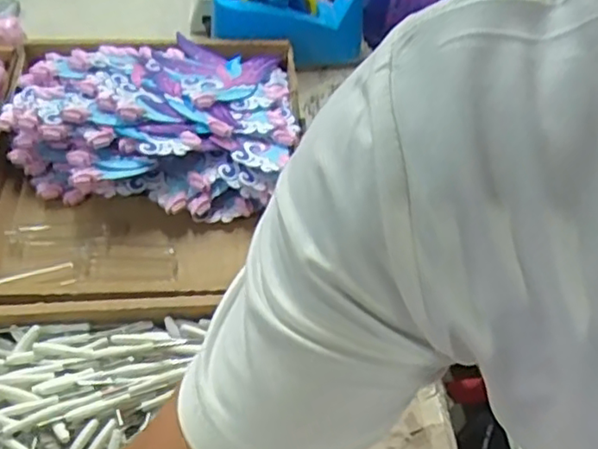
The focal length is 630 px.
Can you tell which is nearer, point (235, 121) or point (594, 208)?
point (594, 208)

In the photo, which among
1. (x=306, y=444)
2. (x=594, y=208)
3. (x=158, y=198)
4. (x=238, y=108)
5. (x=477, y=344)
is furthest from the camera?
(x=238, y=108)

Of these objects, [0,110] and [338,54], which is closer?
[0,110]

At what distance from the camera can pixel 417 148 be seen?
194mm

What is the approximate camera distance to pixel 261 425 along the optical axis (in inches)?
9.22

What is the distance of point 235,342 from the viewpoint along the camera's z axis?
0.804ft

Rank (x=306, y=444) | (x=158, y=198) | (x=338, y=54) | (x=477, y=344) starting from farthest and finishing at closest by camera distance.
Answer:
(x=338, y=54)
(x=158, y=198)
(x=306, y=444)
(x=477, y=344)

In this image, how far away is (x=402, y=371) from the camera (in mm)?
231

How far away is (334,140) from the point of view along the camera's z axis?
220 millimetres

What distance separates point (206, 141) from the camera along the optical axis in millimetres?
683

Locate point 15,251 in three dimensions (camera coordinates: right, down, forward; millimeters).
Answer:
(-287, 28, 628)

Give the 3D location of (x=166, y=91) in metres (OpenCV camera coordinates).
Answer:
(-0.152, -0.152, 0.713)

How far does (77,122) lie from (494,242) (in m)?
0.544

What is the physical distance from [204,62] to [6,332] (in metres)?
0.400

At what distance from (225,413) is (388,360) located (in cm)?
6.3

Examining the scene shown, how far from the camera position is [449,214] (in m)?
0.192

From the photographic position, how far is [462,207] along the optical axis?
0.191 meters

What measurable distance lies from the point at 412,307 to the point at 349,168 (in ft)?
0.164

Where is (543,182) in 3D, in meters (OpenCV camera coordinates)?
(0.070, -0.012, 0.184)

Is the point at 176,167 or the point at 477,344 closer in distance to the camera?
the point at 477,344

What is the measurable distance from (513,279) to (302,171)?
0.082 metres

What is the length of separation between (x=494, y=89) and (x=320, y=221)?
0.072 m

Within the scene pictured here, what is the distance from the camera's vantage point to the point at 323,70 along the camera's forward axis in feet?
2.831
